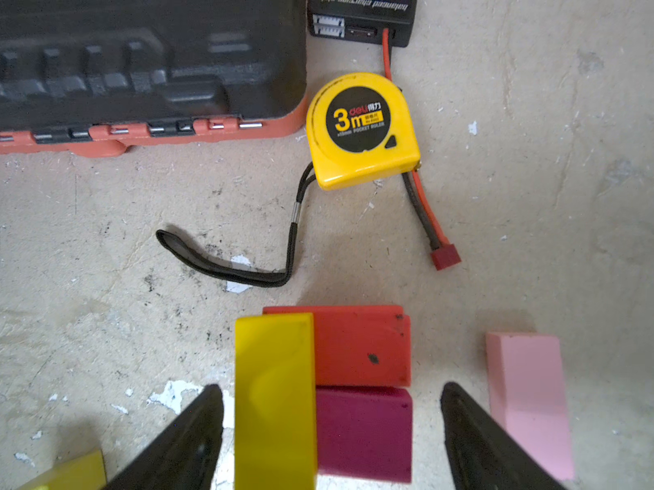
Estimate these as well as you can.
(1) Which of the yellow bar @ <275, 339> or the tape measure would a ball rolled straight from the camera at constant speed hit first, if aimed at each in turn?
Solution: the yellow bar
(2) Suppose the gripper picks items starting from the bottom of the frame and working up. Which of the magenta block @ <365, 417> or the tape measure does it pick first?
Solution: the magenta block
(3) If the tape measure slides right in the image, does the sideways gap between it and the pink block @ <528, 407> get smaller?
Solution: yes
(4) Switching sharp focus from the yellow bar to the tape measure, should the focus distance move nearer or farther?
Solution: farther
(5) If the gripper ignored the item closer to the image's bottom edge, which of the yellow bar or the magenta block @ <365, 417> would it pick?
Solution: the yellow bar
